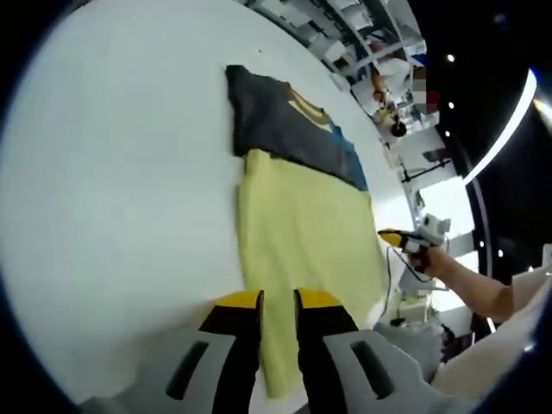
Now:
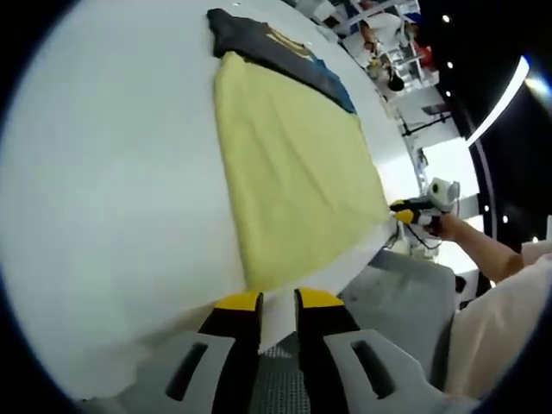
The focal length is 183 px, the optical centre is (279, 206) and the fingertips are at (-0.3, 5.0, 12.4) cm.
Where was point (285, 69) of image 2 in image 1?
[309, 162]
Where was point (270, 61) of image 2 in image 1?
[295, 158]
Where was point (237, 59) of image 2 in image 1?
[263, 161]
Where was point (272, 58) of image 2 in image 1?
[297, 150]
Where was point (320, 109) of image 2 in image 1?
[337, 200]
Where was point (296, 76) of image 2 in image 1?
[318, 167]
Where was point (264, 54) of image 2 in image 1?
[289, 146]
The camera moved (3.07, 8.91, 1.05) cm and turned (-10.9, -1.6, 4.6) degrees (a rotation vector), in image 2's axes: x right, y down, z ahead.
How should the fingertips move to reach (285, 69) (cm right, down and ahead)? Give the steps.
Same point in image 1: (309, 162)
Lens distortion: too large to triangulate
Estimated depth: about 21.0 cm
Right of the camera: about 0.9 cm
Down from the camera: about -19.8 cm
From the fingertips = (right, down, depth) - fingertips = (0.9, -19.8, 21.0) - (-0.3, 5.0, 12.4) = (1.2, -24.8, 8.6) cm
Would the fingertips close on that exact spot? no
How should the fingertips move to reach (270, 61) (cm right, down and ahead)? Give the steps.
Same point in image 1: (295, 158)
Lens distortion: too large to triangulate
Estimated depth: about 18.8 cm
Right of the camera: about -1.2 cm
Down from the camera: about -19.3 cm
From the fingertips = (right, down, depth) - fingertips = (-1.2, -19.3, 18.8) - (-0.3, 5.0, 12.4) = (-0.9, -24.3, 6.4) cm
Would the fingertips close on that exact spot? no
